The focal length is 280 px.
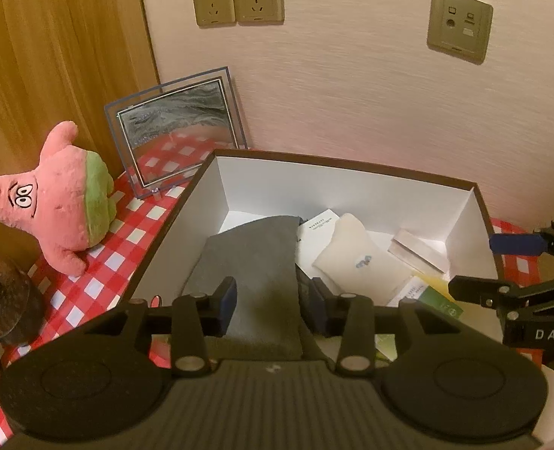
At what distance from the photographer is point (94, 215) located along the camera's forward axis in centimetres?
35.2

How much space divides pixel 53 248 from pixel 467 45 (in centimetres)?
63.3

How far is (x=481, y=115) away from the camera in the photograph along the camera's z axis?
303 millimetres

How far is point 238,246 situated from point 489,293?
26.4 centimetres

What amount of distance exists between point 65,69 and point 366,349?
1.757 ft

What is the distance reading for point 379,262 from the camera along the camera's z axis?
299 millimetres

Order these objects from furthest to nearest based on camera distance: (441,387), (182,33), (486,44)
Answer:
(182,33) → (486,44) → (441,387)

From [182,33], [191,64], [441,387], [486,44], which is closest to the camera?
[441,387]

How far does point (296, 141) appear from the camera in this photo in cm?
50.1

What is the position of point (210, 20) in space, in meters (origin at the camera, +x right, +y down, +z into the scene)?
(-0.113, -0.348, 0.378)

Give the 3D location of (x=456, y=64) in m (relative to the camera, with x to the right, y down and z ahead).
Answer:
(0.241, -0.212, 0.275)

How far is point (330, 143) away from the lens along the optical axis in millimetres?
471

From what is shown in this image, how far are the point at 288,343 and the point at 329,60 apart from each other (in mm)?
378

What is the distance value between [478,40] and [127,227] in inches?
23.31

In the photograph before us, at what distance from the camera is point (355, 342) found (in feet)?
0.232

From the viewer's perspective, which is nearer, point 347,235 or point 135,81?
point 347,235

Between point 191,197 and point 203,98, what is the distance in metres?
0.213

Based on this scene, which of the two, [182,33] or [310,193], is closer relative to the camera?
[310,193]

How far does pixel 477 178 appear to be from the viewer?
0.371m

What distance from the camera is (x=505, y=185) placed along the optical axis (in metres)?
0.346

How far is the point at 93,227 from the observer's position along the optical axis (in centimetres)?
35.8

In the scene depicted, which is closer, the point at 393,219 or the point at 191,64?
the point at 393,219

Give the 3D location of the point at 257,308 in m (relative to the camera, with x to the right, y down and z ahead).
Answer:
(-0.020, 0.083, 0.274)
